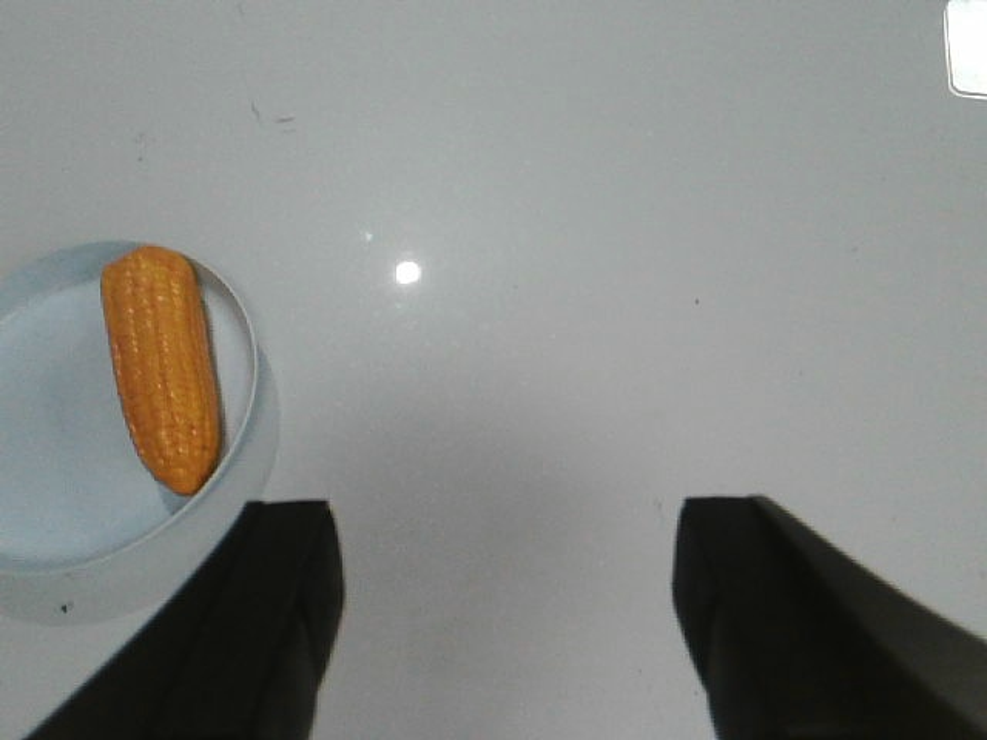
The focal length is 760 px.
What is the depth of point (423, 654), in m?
0.35
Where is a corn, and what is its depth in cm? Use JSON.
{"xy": [151, 301], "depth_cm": 38.0}
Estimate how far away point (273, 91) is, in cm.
49.0
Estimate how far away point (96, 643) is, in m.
0.36
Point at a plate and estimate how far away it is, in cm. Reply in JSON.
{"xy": [97, 540], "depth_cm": 37.6}
